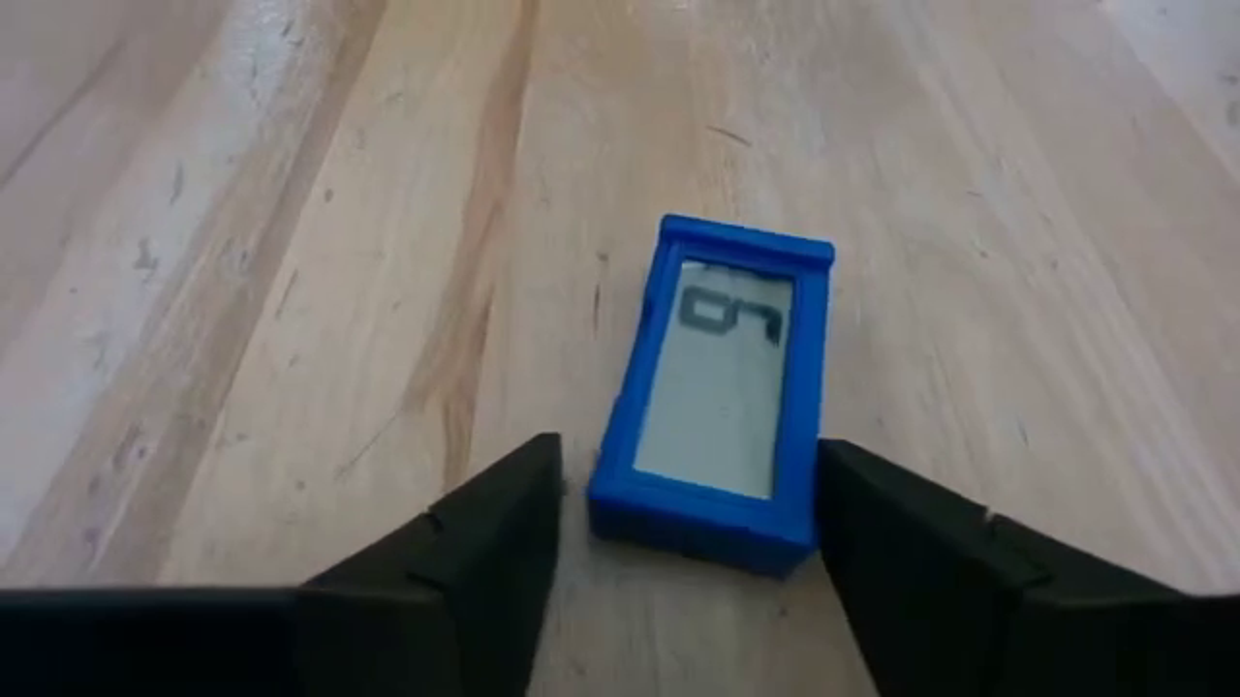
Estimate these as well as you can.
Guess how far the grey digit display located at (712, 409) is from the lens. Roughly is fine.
About 4 in
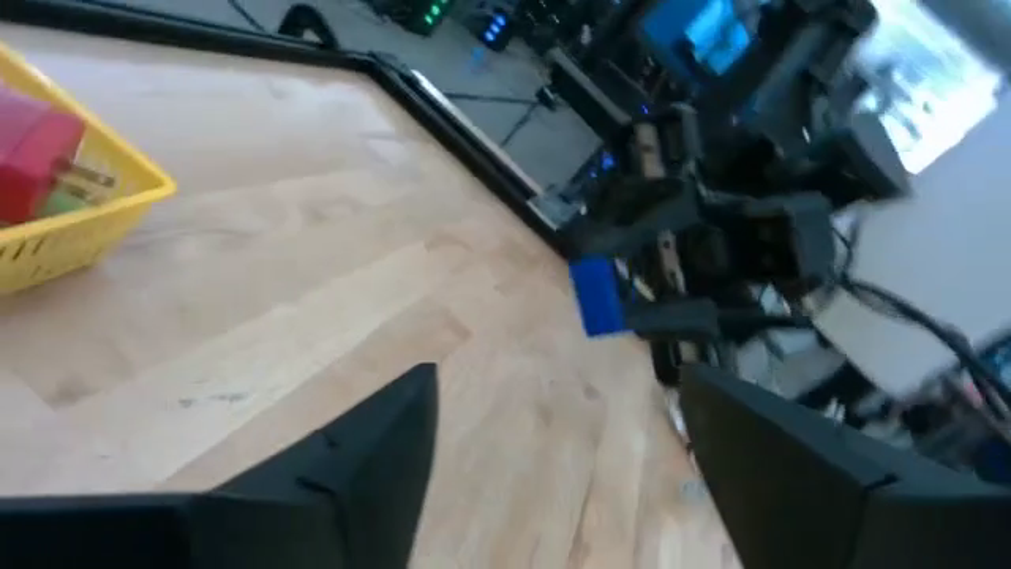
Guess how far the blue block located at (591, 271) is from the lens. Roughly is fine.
About 9 in
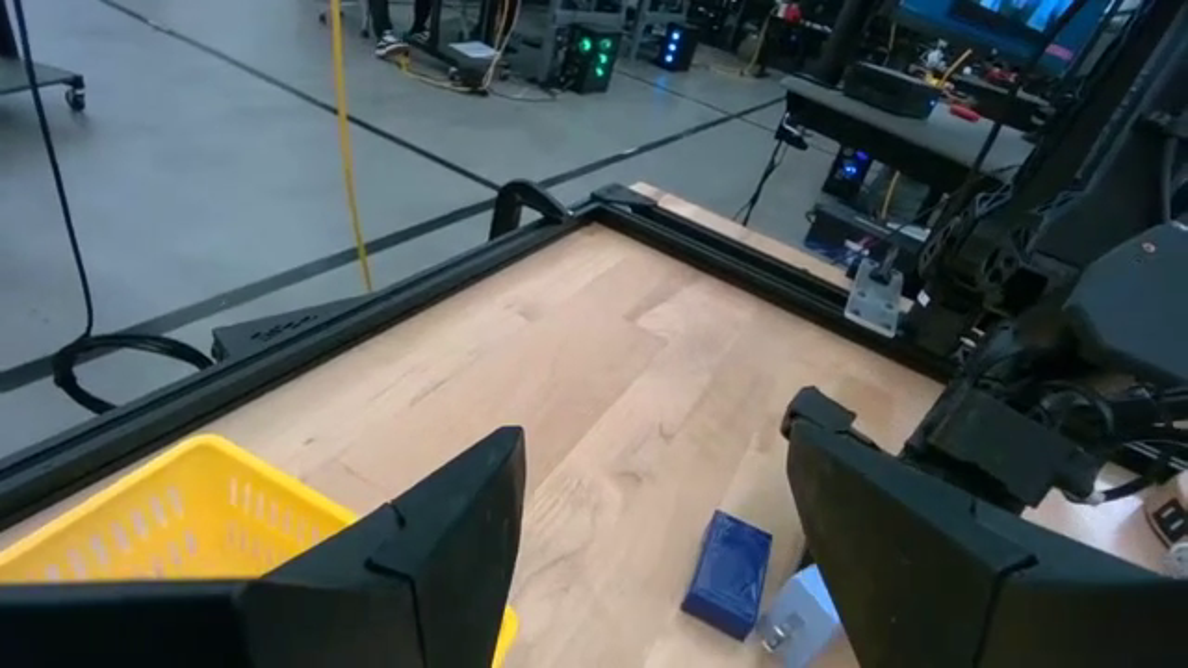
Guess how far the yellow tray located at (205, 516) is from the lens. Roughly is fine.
About 10 in
